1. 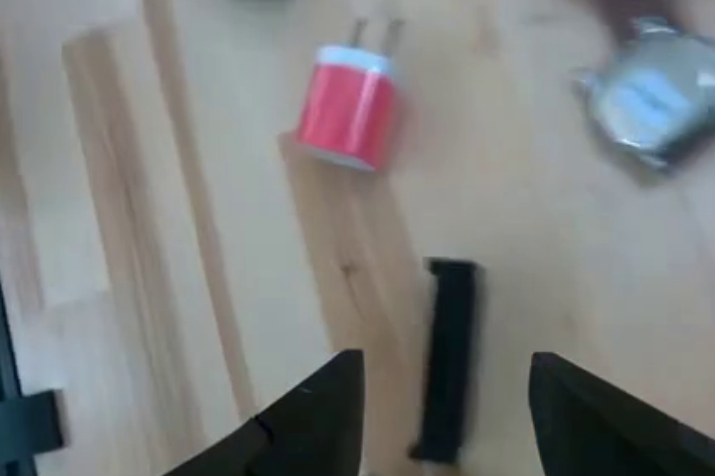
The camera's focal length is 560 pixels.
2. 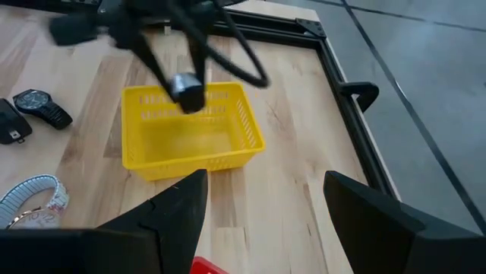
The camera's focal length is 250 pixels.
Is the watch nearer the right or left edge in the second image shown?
Left.
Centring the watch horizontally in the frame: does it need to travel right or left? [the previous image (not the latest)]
Left.
